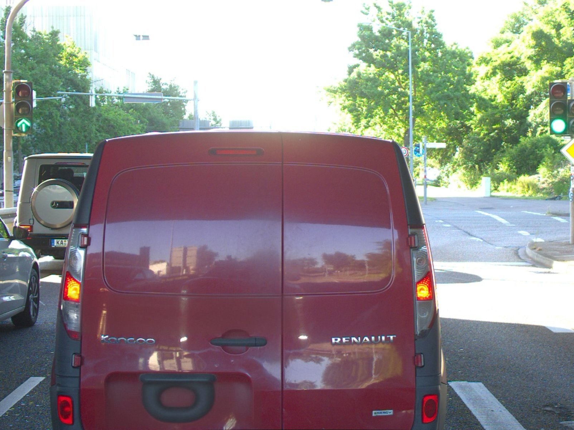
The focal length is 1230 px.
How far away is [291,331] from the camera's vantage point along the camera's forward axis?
5.09m

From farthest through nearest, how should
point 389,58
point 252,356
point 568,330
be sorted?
1. point 389,58
2. point 568,330
3. point 252,356

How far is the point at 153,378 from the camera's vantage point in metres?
5.12

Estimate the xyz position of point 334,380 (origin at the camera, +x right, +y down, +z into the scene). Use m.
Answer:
(0.19, 0.68, 5.07)

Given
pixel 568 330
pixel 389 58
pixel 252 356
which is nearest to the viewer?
pixel 252 356

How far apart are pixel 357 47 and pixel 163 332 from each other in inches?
2837

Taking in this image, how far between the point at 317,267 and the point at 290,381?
0.48m

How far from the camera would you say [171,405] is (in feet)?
16.8

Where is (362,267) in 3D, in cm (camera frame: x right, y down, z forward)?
(32, 22, 513)

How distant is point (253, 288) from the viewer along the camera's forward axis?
201 inches

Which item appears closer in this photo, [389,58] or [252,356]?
[252,356]

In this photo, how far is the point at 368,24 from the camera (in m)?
74.7

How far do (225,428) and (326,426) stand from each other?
42cm

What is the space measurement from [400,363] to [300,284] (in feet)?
1.81

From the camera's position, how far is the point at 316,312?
5.09m

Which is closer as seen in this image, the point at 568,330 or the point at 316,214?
the point at 316,214

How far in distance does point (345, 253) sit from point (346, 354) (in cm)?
42

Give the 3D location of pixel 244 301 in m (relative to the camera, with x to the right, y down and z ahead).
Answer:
(-0.17, 0.35, 5.05)

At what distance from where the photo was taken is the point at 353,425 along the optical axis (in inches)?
201

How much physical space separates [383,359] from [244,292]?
640 millimetres

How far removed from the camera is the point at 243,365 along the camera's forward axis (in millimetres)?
5087

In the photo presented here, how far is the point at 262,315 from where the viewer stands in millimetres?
5088

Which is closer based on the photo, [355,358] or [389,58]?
[355,358]
